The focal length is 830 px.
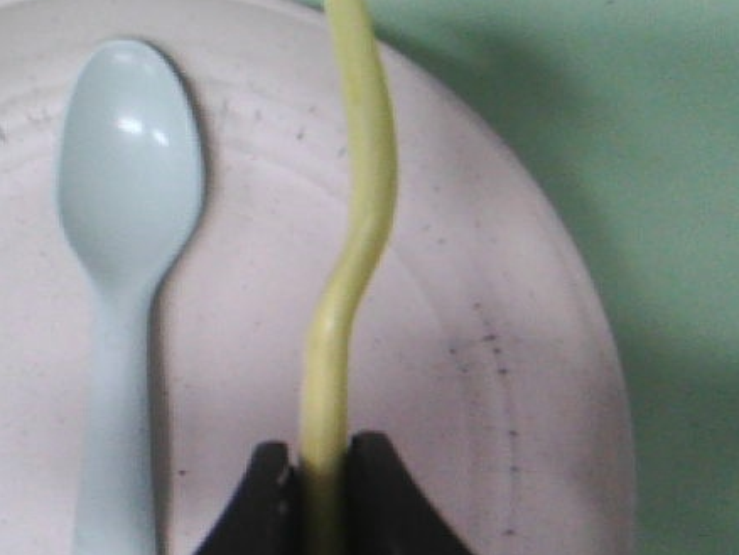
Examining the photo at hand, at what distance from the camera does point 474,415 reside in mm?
182

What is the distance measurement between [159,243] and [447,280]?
6.3 centimetres

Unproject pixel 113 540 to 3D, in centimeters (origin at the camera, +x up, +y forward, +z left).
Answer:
(-5.4, 16.9, 5.3)

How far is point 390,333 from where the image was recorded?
0.602 feet

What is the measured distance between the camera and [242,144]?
0.607 ft

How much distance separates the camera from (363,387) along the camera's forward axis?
182 millimetres

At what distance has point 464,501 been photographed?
0.180m

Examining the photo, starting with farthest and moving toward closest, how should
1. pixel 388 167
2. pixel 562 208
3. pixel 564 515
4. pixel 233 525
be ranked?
pixel 562 208
pixel 564 515
pixel 388 167
pixel 233 525

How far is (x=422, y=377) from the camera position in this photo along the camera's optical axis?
0.600ft

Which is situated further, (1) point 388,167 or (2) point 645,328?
(2) point 645,328

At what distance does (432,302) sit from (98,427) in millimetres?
76

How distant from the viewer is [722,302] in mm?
187

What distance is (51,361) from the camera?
0.178 meters

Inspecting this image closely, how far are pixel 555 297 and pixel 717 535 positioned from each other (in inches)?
2.51

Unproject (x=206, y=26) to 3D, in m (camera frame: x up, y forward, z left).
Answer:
(0.055, 0.179, 0.035)

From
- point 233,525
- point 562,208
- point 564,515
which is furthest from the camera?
point 562,208

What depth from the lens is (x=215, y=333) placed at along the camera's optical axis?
0.181 meters

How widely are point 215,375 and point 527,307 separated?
2.69 inches

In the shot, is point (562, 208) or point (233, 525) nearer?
point (233, 525)

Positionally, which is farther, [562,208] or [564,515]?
[562,208]

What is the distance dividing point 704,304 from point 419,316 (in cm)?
6.2

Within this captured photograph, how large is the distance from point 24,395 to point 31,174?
0.049m

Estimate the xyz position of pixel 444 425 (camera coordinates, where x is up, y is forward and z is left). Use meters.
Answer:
(-0.032, 0.182, -0.016)
